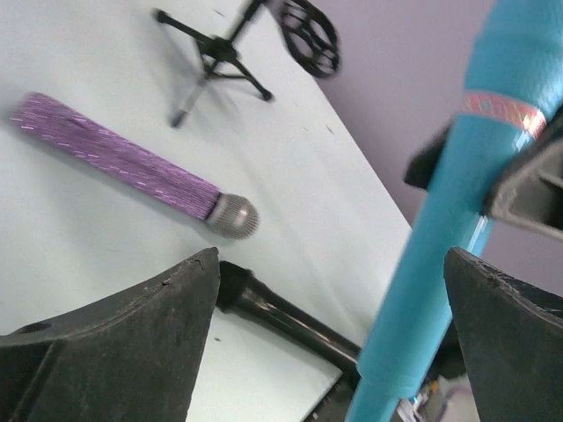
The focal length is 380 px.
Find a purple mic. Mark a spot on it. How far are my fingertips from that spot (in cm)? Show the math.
Where the fingertips would meet: pixel (331, 260), depth ≈ 14.9 cm
Purple mic: pixel (44, 118), depth ≈ 32.9 cm
Ahead = object depth − fingertip depth = 32.9 − 14.9 = 18.0 cm
Right of the fingertips ≈ -25.5 cm
Down from the fingertips ≈ -10.1 cm
Total distance = √(ahead² + right² + down²) = √(18.0² + (-25.5)² + (-10.1)²) = 32.8 cm
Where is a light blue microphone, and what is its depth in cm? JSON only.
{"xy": [531, 47], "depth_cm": 14.6}
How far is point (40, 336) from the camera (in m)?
0.068
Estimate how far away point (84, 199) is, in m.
0.350
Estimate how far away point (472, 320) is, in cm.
11.9
